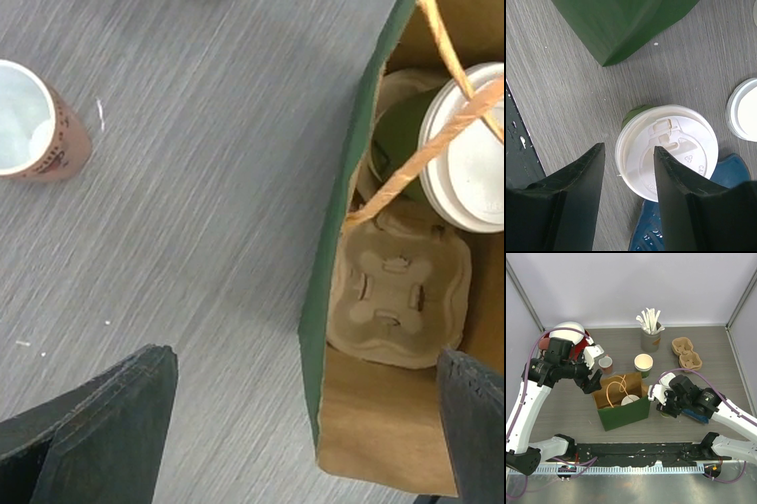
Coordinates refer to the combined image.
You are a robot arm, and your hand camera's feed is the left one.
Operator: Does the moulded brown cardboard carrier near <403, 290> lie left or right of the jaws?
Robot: The answer is right.
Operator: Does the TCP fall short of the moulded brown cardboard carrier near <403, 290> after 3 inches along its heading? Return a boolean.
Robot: True
